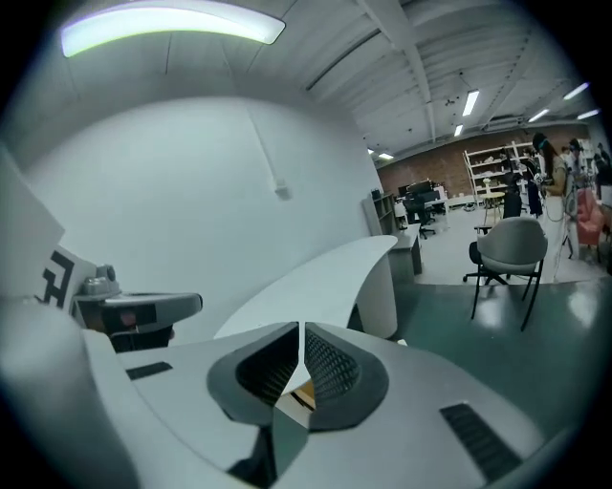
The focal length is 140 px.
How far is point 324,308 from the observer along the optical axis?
0.475 meters

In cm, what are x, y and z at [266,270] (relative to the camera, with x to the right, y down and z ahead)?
(-22.6, 11.2, 87.5)

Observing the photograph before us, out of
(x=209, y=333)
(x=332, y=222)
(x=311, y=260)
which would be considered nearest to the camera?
(x=209, y=333)

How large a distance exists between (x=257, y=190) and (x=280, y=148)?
0.436 metres

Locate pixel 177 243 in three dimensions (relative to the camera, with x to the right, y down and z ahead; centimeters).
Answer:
(-61.9, -4.7, 58.6)

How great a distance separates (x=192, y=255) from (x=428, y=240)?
395.7cm

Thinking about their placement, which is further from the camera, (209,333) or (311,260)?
(311,260)

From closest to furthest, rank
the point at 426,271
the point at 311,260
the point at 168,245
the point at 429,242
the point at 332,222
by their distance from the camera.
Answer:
the point at 168,245
the point at 311,260
the point at 332,222
the point at 426,271
the point at 429,242

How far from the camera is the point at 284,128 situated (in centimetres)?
99.9

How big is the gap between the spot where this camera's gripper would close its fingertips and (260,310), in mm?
563

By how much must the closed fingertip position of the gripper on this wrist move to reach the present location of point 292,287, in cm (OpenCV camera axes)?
(-4.8, 12.4, 60.8)

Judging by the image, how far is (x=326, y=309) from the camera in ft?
1.522

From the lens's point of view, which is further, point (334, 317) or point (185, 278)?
point (185, 278)

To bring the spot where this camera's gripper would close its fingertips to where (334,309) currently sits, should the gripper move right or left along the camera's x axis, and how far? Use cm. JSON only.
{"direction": "right", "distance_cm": 10.8}

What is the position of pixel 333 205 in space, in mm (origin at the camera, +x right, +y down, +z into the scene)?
(278, -431, 1290)

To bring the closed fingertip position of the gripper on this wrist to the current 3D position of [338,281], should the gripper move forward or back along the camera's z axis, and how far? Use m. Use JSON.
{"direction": "forward", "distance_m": 0.508}

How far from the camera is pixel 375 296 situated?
2.873ft

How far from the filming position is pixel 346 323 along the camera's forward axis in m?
0.373

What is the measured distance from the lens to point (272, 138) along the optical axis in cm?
92.7

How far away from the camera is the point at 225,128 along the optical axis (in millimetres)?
715

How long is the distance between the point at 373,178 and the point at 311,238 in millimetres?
1644

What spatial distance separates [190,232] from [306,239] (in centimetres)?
74.5

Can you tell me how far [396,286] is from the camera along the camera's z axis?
1.508 meters

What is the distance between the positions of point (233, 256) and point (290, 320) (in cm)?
49.4

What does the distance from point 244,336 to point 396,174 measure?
6.128 meters

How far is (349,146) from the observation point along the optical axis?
5.228 ft

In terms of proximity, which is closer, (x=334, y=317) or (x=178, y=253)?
(x=334, y=317)
